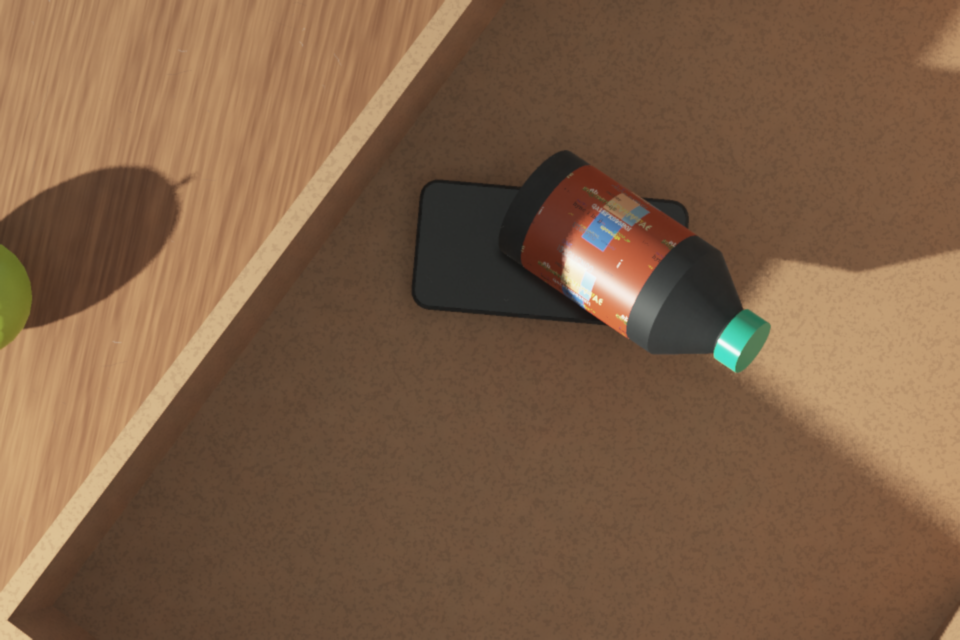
From the viewpoint of this photo, the bottle @ (629, 264) is 166 cm away.
The spot at pixel (343, 634) lies at roughly 174 cm from the camera.
As the crow flies, the spot at pixel (779, 291) to the bottle @ (629, 264) is 12 cm.
The 3D distance between the spot at pixel (524, 559) and the spot at pixel (486, 106) comes to 24 cm.
The distance separating the spot at pixel (343, 634) and the spot at pixel (165, 435) is roughly 15 cm.
The estimated depth of the spot at pixel (779, 291) from the camera is 175 cm.
The range from the camera to the spot at pixel (330, 566) is 174 cm.
